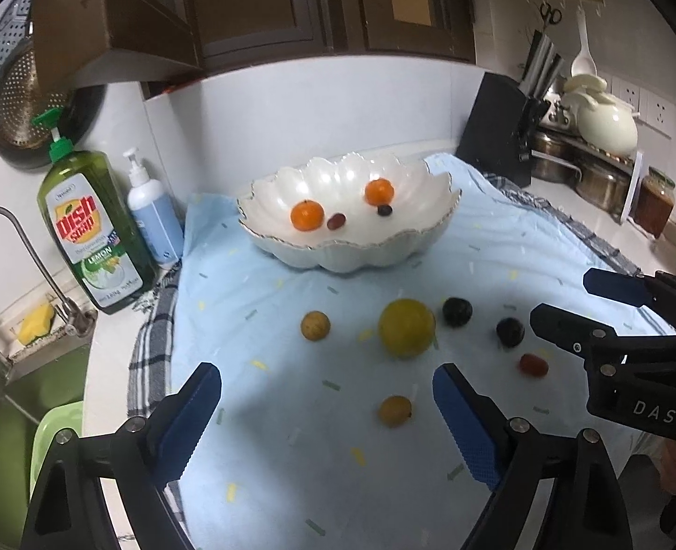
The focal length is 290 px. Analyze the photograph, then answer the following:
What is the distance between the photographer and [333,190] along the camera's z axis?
45.6cm

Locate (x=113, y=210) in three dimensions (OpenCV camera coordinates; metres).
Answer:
(-0.272, -0.082, 0.265)

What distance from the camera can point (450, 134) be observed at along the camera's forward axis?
0.578 m

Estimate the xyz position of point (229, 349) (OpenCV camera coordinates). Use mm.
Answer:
(-101, 69, 249)

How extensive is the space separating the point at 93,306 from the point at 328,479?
1.430 feet

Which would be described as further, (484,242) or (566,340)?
(484,242)

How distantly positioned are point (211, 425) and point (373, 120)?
0.525m

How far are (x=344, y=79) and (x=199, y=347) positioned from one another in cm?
45.7

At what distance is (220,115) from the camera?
0.356 meters

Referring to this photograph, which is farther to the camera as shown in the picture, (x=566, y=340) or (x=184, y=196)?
(x=184, y=196)

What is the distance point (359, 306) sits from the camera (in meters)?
0.282

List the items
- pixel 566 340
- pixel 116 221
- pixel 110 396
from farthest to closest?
pixel 116 221 > pixel 110 396 > pixel 566 340

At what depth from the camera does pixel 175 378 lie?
0.224m

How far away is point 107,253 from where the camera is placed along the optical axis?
27.4 centimetres

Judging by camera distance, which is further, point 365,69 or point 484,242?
point 365,69

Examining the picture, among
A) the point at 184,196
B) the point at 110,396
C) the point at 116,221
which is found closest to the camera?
the point at 110,396

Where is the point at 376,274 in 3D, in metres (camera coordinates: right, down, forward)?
(0.043, 0.000, 0.316)

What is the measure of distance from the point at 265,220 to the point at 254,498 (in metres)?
0.329

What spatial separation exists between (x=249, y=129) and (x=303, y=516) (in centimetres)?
47.2

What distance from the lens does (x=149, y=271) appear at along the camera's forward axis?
0.342 meters

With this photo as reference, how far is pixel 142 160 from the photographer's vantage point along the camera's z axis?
1.082ft

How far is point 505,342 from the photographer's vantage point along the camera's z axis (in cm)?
22.0

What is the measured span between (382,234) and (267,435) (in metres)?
0.274
